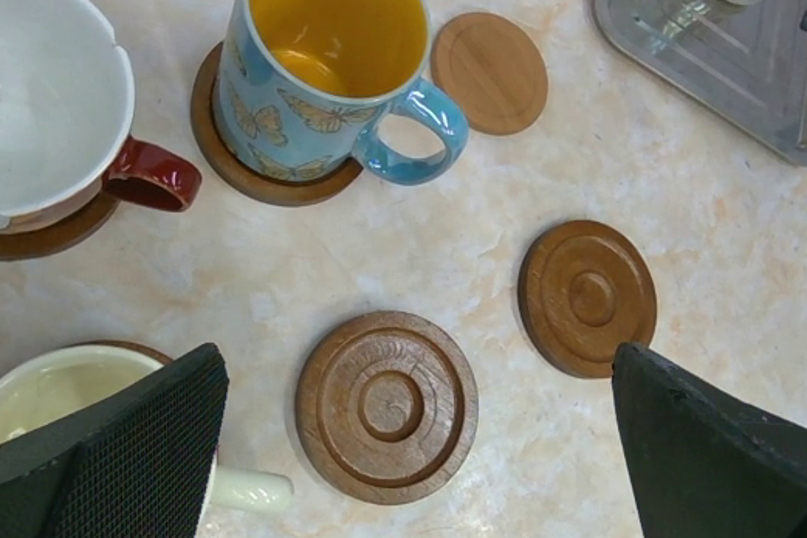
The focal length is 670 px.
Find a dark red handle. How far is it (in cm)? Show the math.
Position in the image: (152, 174)
Opposite edges: (114, 160), (193, 199)
Size in pixels = sqrt((193 - 114)^2 + (199 - 160)^2) = 88 px
True size: about 3.6 cm
Distance = focal length * true size / size in pixels = 670 * 3.6 / 88 = 27.4 cm
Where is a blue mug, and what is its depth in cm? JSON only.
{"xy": [332, 50], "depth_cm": 37.8}
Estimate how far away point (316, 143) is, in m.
0.32
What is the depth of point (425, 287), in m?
0.42
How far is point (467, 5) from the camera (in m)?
0.47
